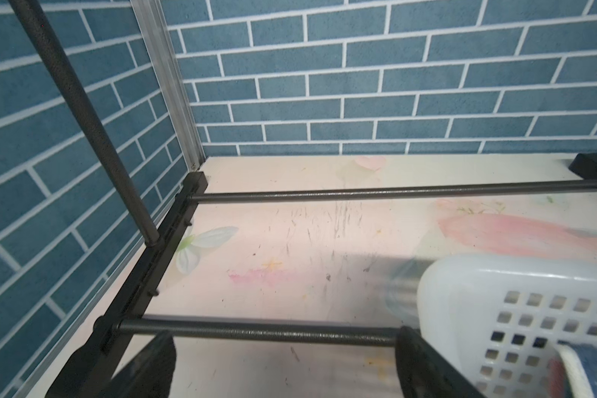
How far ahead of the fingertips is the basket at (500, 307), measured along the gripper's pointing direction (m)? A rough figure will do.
Close to 0.03 m.
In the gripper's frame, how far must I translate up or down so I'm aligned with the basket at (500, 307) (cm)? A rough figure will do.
You'd move 3 cm down.
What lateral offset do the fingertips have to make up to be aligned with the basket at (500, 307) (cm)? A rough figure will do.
I'd say 12 cm right.
